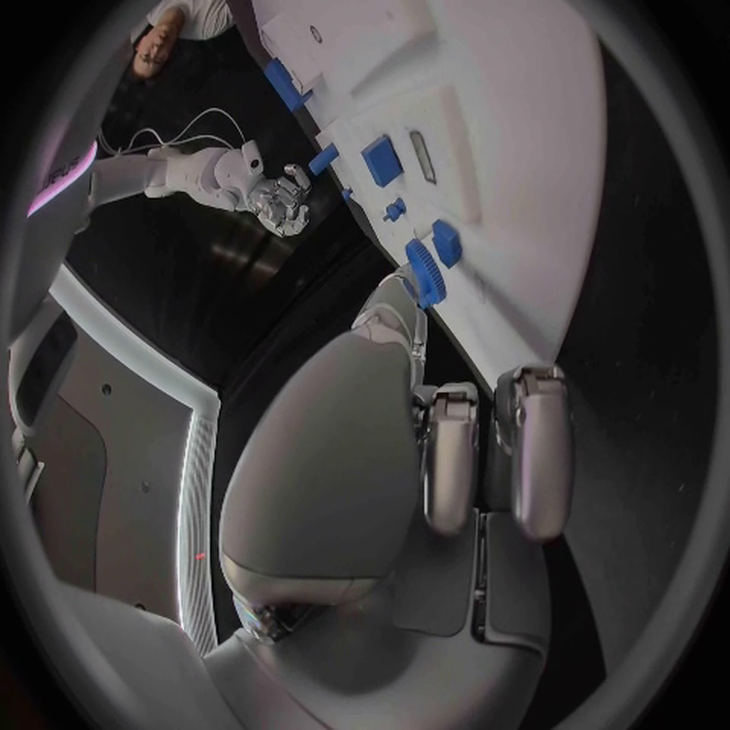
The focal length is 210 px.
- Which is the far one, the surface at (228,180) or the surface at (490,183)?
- The surface at (228,180).
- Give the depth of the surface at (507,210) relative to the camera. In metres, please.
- 0.068 m.
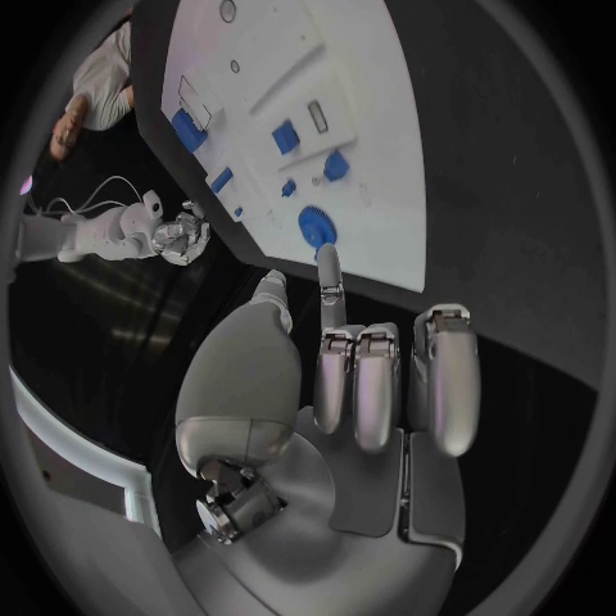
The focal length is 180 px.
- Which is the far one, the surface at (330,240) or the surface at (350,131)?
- The surface at (330,240).
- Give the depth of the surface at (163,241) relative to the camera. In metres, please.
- 0.258 m.
